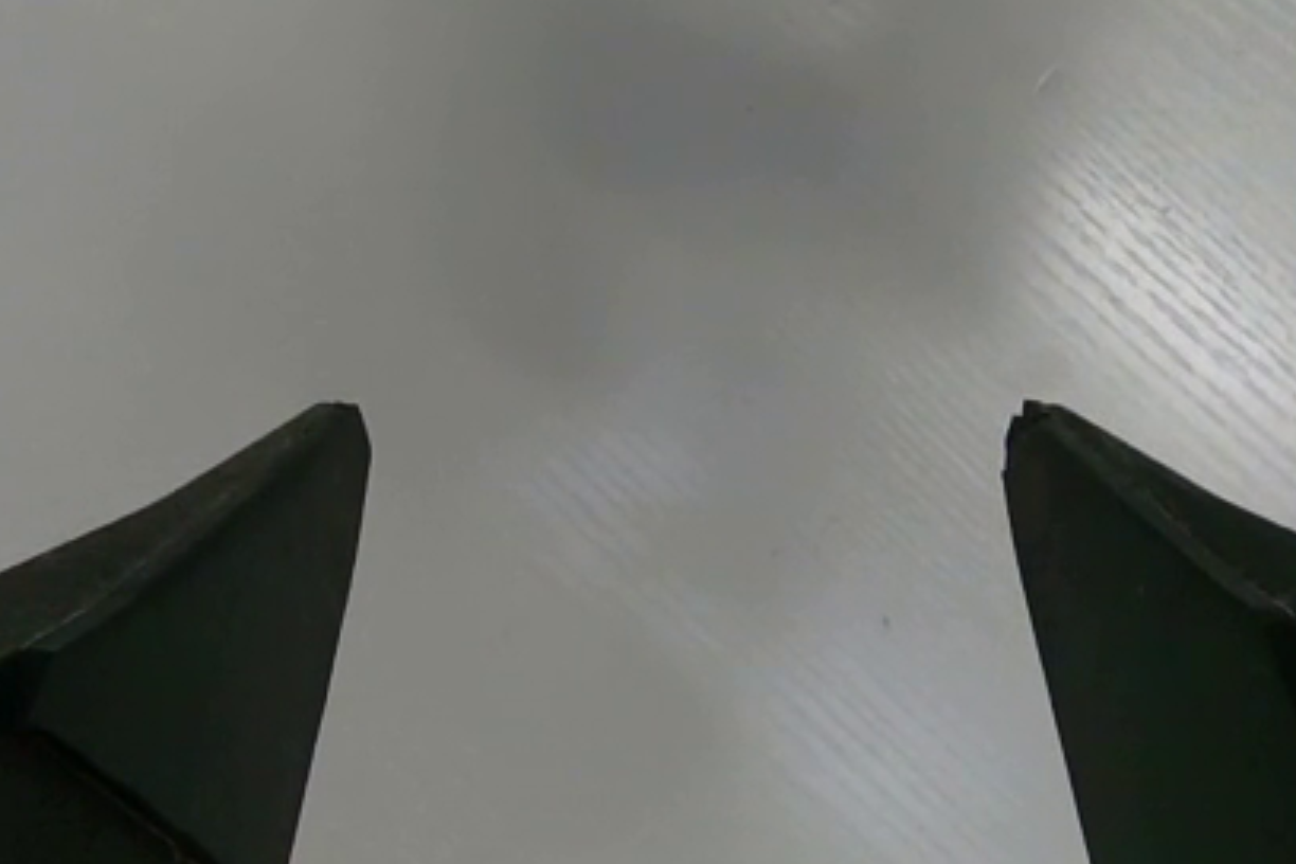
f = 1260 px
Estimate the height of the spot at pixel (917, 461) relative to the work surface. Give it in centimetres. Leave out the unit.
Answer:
0
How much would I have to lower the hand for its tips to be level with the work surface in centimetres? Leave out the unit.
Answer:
14
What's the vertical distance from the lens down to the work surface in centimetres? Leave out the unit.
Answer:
27
